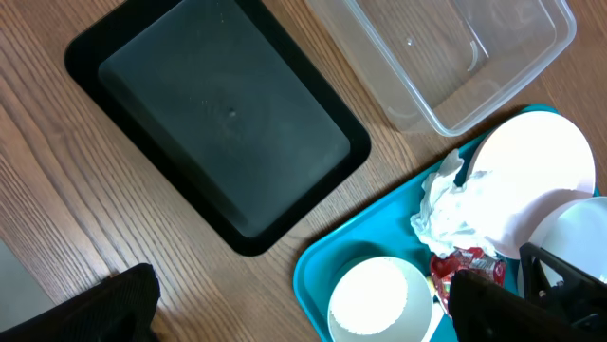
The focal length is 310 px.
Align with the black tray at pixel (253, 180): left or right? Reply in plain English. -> From the hand's current position, the black tray at pixel (253, 180) is to the left.
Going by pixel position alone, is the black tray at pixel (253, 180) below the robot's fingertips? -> No.
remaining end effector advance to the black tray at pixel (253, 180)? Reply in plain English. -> The axial distance from the jaws to the black tray at pixel (253, 180) is 0.239 m.
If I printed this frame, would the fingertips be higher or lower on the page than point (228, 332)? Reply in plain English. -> In the frame, the fingertips appear higher than point (228, 332).
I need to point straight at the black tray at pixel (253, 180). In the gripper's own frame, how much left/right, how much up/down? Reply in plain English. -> To line the gripper up with the black tray at pixel (253, 180) in its own frame, it should move 0.058 m left and 0.091 m down.
